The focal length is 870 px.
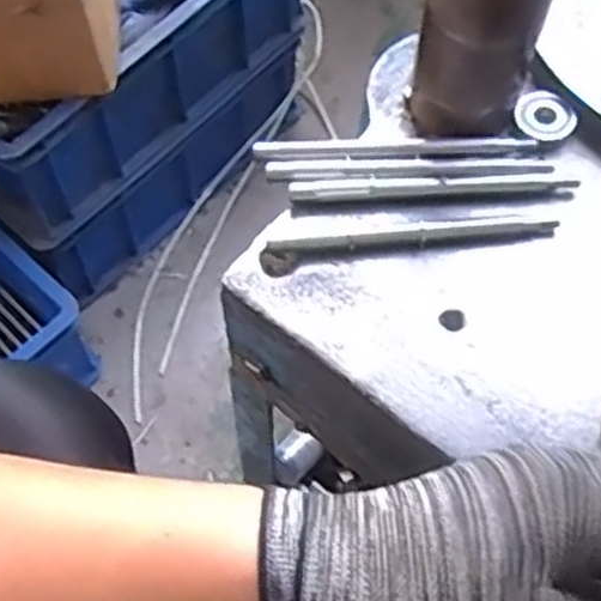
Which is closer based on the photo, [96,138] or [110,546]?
[110,546]

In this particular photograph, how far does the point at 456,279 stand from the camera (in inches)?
19.53

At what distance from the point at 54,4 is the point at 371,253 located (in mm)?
350

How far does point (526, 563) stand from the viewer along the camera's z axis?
0.953 ft

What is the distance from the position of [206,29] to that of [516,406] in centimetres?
53.5

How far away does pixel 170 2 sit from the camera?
0.815 metres

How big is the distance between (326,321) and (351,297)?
21 millimetres

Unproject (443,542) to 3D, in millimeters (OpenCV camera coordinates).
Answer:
(48, 83, 298)

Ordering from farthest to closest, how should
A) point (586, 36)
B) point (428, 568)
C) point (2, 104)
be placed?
1. point (2, 104)
2. point (586, 36)
3. point (428, 568)

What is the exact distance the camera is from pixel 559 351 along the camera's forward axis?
47.3 centimetres

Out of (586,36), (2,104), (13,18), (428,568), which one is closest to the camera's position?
(428,568)

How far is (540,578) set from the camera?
0.958 feet

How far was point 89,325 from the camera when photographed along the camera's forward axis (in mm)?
958

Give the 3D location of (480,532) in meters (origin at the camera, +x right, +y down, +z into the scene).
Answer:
(0.061, 0.078, 0.297)

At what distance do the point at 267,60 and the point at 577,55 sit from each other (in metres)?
0.479

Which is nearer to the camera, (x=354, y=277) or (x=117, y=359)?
(x=354, y=277)

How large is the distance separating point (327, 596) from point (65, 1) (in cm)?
53.1

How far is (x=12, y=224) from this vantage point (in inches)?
32.65

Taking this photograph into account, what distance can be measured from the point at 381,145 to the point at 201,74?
1.316 feet

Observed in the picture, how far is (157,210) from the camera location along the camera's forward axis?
0.978 m

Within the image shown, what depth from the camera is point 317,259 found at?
50.0cm

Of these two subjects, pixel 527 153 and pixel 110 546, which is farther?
pixel 527 153

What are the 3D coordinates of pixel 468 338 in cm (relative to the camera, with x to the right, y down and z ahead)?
(9.0, 2.1, 47.6)
